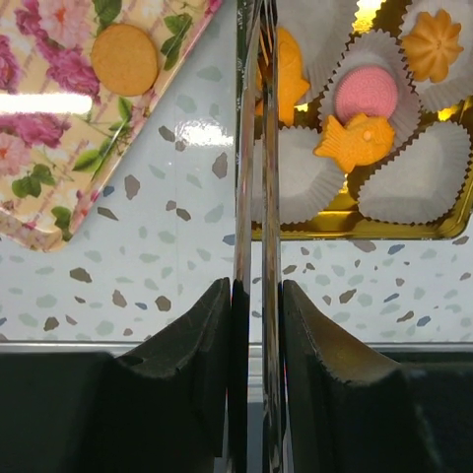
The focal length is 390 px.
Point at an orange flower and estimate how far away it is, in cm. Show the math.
Position in the image: (433, 45)
Endpoints: (410, 31), (455, 62)
Size in pixels = sqrt((455 - 410)^2 + (62 - 31)^2) = 55 px
Physical size ≈ 3.7 cm
Distance = focal length * physical size / size in pixels = 390 * 3.7 / 55 = 26.2 cm
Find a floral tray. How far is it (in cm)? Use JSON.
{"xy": [26, 128], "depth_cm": 27.0}
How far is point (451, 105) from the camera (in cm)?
26.4
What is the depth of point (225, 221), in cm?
32.6
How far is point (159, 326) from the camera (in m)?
0.382
